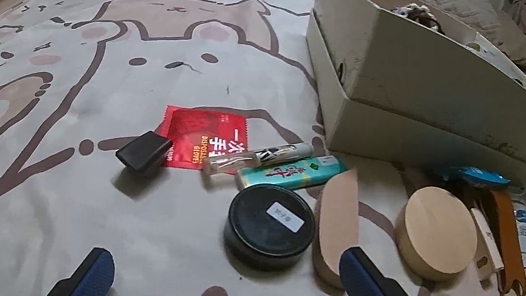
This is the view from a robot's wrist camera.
If this shot were displayed unmirrored, unlike a selfie preview, is the pink oval block seen at (338,223) on the left or right of the round wooden lid?
left
If I want to set a napkin beside the pink oval block seen at (338,223) on the side away from the round wooden lid, which side of the pink oval block seen at (338,223) is that in the image, left or right?
left
A rangefinder aimed at the red packet seen at (207,139) accidentally measured the round wooden lid instead. Is the resulting reading for the red packet seen at (207,139) too high or too low?
too low
To touch the round wooden lid, would the camera have to travel farther than the red packet seen at (207,139) is from it?
no
